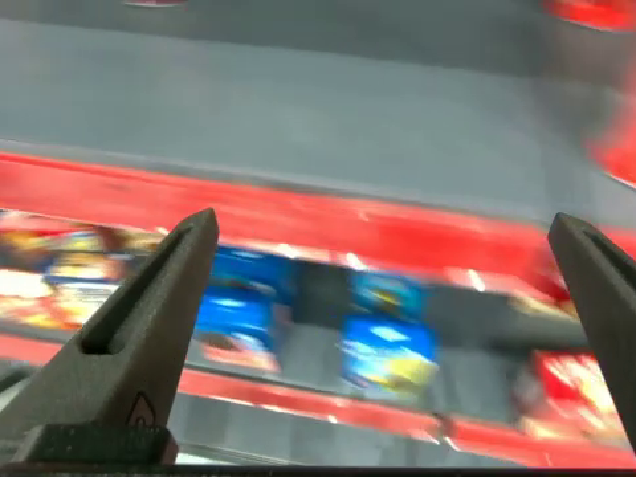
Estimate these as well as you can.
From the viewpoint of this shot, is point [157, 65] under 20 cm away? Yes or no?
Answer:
no
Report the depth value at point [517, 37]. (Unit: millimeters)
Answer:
~399 mm
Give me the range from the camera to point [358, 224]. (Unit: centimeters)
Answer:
~28.0 cm
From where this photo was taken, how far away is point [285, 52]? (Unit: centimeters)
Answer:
~37.8 cm
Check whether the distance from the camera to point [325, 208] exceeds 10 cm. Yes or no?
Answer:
yes
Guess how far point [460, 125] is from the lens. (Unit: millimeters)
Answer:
~324 mm
